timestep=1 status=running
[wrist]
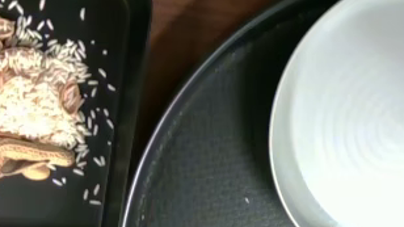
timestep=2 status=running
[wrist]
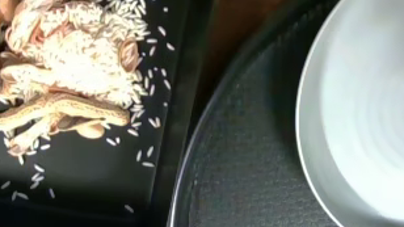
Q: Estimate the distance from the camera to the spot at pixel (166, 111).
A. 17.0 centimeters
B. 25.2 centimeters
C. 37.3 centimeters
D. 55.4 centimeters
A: B
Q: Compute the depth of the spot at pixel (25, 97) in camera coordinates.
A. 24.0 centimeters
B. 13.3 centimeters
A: A
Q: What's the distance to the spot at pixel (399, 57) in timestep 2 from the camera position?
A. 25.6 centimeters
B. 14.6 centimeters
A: A
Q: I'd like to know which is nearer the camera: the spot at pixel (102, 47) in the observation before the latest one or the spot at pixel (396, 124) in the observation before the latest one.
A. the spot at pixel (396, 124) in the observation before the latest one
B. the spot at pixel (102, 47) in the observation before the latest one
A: B
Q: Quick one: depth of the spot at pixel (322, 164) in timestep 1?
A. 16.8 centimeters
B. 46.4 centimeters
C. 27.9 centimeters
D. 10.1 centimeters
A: C
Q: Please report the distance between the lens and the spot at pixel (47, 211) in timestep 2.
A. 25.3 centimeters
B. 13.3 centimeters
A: A
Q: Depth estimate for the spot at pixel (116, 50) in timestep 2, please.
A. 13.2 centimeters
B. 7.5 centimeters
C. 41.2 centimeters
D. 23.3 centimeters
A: D
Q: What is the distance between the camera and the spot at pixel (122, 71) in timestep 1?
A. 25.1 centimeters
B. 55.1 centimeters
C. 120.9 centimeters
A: A
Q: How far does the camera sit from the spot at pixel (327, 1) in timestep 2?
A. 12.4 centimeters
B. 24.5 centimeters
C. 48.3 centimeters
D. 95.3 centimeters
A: B
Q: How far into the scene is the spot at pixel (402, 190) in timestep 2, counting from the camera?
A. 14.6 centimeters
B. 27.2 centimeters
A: B
